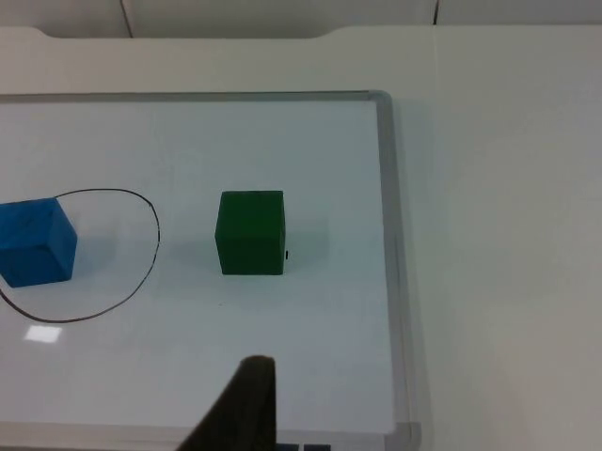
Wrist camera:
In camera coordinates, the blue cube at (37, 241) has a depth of 430 mm.
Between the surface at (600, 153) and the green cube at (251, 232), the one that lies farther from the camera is the surface at (600, 153).
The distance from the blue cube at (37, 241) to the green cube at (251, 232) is 160 mm.
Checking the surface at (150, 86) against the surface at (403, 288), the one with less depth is the surface at (403, 288).
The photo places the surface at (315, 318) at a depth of 431 mm.
